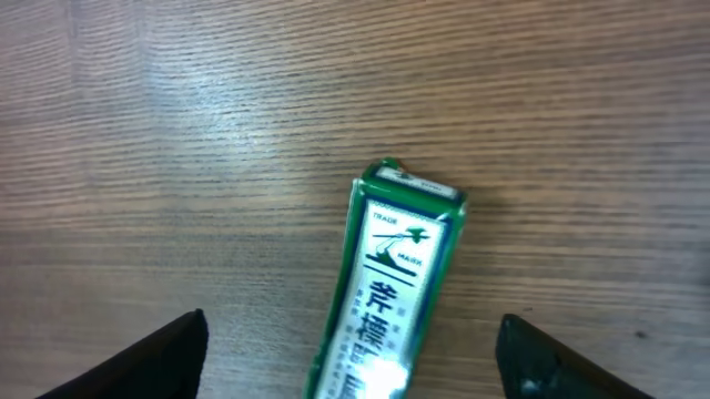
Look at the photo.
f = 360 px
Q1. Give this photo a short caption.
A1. Small green box on a wooden surface

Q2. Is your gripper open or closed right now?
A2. Open

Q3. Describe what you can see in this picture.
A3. A narrow green box with a white label bearing a picture, the words 'TRADE MARK' and Chinese characters lies on a brown wood-grain surface, with two dark gripper fingertips at the bottom of the view.

Q4. How far apart are point (23, 335) and the green box seen at (387, 289) in real space, point to point? Report lengths in cm. Number only.
A4. 19.9

Q5. How much distance separates the camera from the green box seen at (387, 289)? Report lengths in cm. Number only.
A5. 10.7

